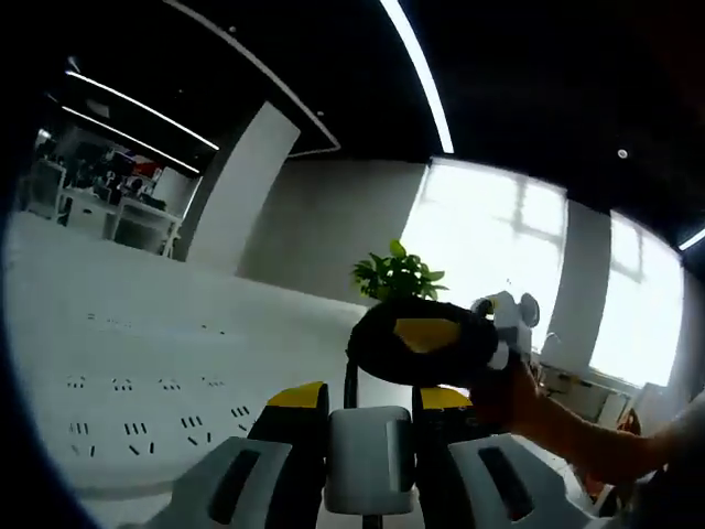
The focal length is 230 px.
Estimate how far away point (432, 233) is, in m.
2.282
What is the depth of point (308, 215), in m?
2.957
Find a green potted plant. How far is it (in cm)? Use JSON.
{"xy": [394, 276], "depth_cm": 81.9}
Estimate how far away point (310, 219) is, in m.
2.933
